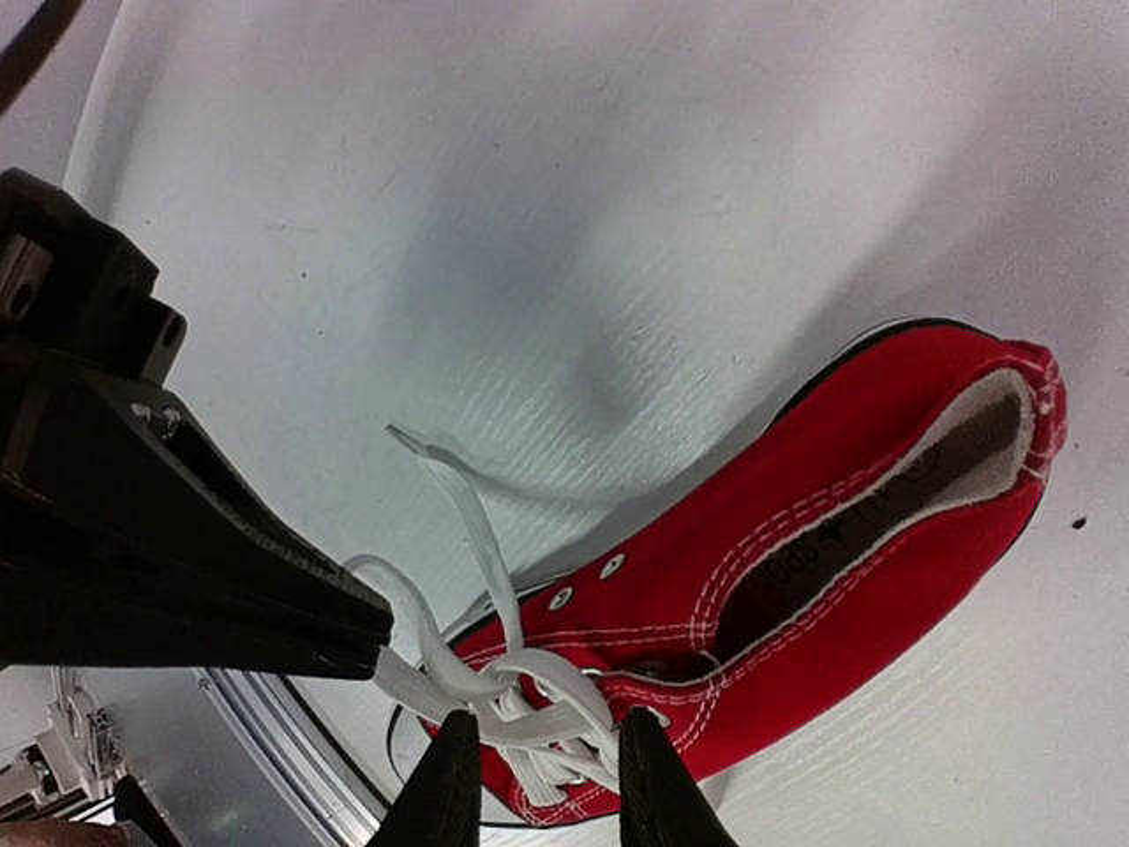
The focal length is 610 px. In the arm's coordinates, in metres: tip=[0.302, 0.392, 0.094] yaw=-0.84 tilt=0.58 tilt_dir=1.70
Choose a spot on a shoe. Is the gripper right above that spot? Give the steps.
Shoe: pixel (734, 618)
Going straight down, the gripper lands at: (636, 643)
Offset right in the image: about 0.020 m
Offset up in the image: about 0.007 m
Image right, in the arm's axes = (cos(yaw), sin(yaw)) = (cos(-0.84), sin(-0.84)) = (0.667, -0.745)
Image up, in the arm's axes = (-sin(yaw), cos(yaw)) = (0.745, 0.667)
Move = offset right * image right + offset up * image up = 0.020 * (0.667, -0.745) + 0.007 * (0.745, 0.667) = (0.019, -0.010) m
Target = tip + move = (0.302, 0.392) + (0.019, -0.010) = (0.321, 0.382) m
Length of the move = sqrt(0.019^2 + (-0.010)^2) = 0.021 m
Lined up (within 0.02 m)? 0.021 >= 0.02, so no
